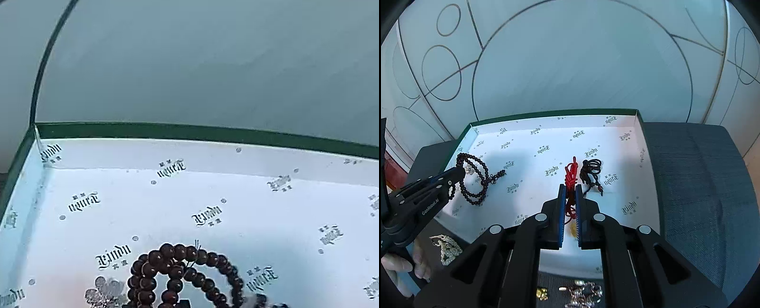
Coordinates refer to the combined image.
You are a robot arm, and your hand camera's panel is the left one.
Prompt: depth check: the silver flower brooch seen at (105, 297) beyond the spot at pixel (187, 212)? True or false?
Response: False.

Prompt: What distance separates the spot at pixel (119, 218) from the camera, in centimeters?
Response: The spot at pixel (119, 218) sits about 19.8 centimeters away.

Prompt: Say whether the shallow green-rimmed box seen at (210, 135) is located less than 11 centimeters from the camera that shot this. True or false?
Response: False.

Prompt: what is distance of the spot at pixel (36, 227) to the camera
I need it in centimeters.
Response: The depth is 18.6 centimeters.

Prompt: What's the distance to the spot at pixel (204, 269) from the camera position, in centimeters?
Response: The depth is 17.3 centimeters.

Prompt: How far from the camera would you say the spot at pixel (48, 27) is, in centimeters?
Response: Roughly 20.1 centimeters.

